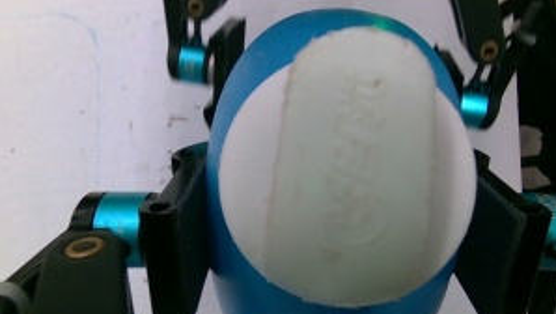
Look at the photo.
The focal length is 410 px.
the surface at (236,199) distance from viewpoint (millimetres): 70
the surface at (140,253) depth value (millimetres): 79
depth to the surface at (101,238) (millimetres): 73
the surface at (213,234) depth estimate (millimetres): 91
far object the surface at (133,116) vs the surface at (364,281): surface at (133,116)
the surface at (40,161) distance from lens (millimetres): 305
